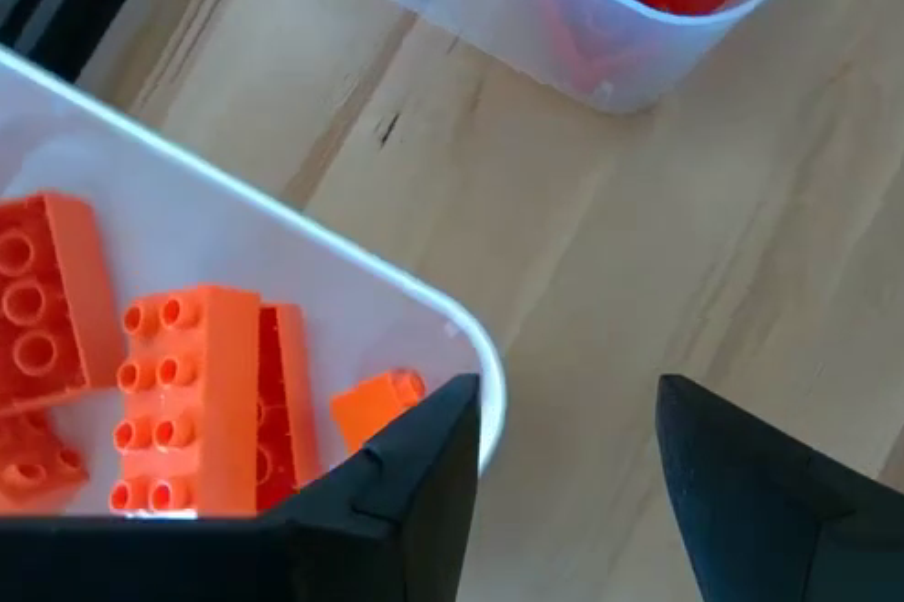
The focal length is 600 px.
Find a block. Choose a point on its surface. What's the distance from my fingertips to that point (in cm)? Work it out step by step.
Where the fingertips would meet: at (578, 405), depth: about 11.0 cm
Block: at (37, 288), depth: about 18.3 cm
Ahead = object depth - fingertip depth = 18.3 - 11.0 = 7.3 cm
Right of the fingertips: about -16.2 cm
Down from the fingertips: about -2.3 cm
Distance = sqrt(ahead^2 + right^2 + down^2) = sqrt(7.3^2 + (-16.2)^2 + (-2.3)^2) = 17.9 cm
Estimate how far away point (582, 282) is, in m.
0.206
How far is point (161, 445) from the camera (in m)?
0.155
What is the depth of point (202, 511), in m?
0.152
